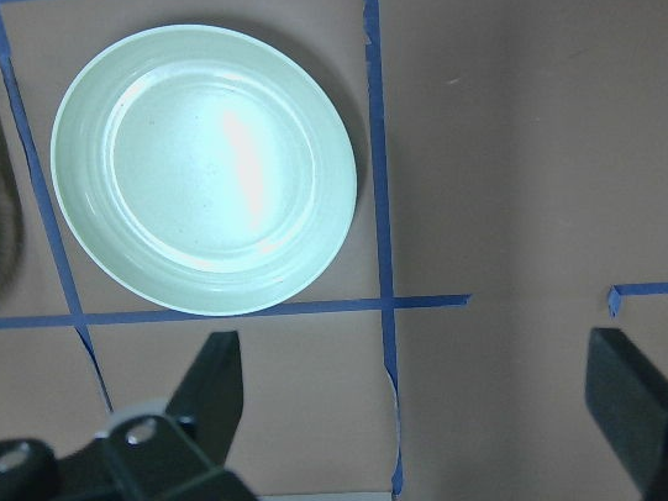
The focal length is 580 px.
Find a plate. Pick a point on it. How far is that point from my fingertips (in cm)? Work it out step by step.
Where the fingertips would meet: pixel (413, 343), depth ≈ 15.9 cm
Plate: pixel (201, 168), depth ≈ 39.1 cm
Forward = object depth − fingertip depth = 39.1 − 15.9 = 23.2 cm
Right of the fingertips ≈ -12.6 cm
Down from the fingertips ≈ -6.2 cm
Distance = √(forward² + right² + down²) = √(23.2² + (-12.6)² + (-6.2)²) = 27.1 cm
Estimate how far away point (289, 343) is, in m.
0.449
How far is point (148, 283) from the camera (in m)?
0.407
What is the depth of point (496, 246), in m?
0.417
